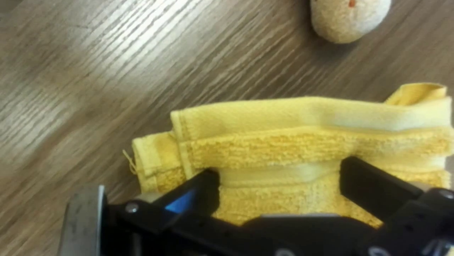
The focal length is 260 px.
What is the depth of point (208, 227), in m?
0.084
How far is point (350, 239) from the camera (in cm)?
8.2
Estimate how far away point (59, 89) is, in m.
0.132
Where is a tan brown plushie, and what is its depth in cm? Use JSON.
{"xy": [345, 19], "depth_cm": 13.4}
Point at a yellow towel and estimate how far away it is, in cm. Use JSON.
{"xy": [276, 143], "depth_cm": 12.8}
